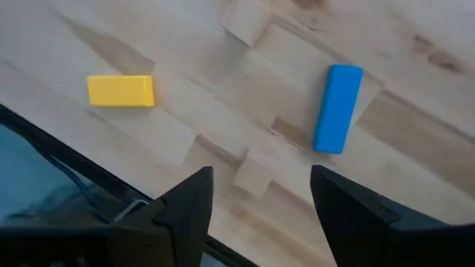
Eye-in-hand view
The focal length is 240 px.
If the yellow block @ x=116, y=91 and the plain light wood cube @ x=257, y=169 were packed into a tray keeping their left-to-right order from the photo, which end would the yellow block @ x=116, y=91 go in, left or right?
1. left
2. right
1
To put a marker next to the yellow block @ x=116, y=91 on the side nearest the blue block @ x=345, y=74, should it go on the right or left of the yellow block @ x=116, y=91 in the photo?
1. left
2. right
2
Want the blue block @ x=345, y=74 farther from the image centre? Push it from which side, left or right?
1. right
2. left
2
